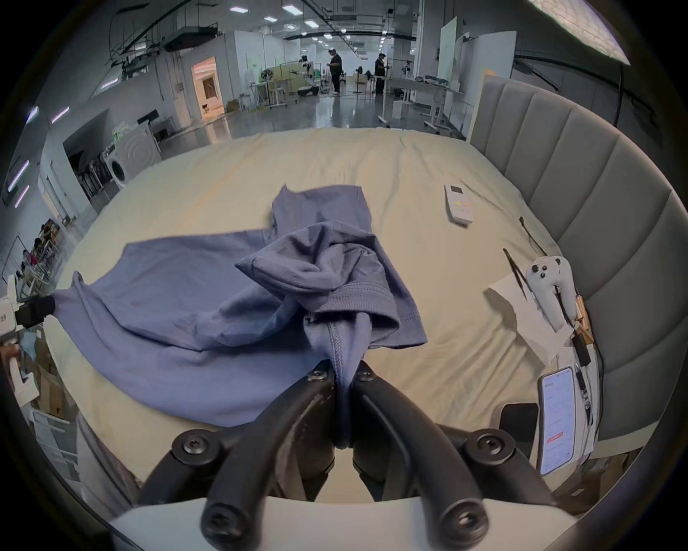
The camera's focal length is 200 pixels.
Between pixel x=309, y=117 and pixel x=454, y=149, the greater distance from the camera belongs to pixel x=309, y=117.
The picture puts pixel x=409, y=207 at a depth of 363 mm.
Between pixel x=252, y=111 and pixel x=202, y=364, the one lying at greater depth is pixel x=252, y=111.
In camera coordinates, pixel x=240, y=250 has a depth of 290 mm.
Along the camera's viewing axis, pixel x=463, y=122 is 2140 mm out.
Between pixel x=252, y=111 and pixel x=202, y=364, the distance is 5965 mm.
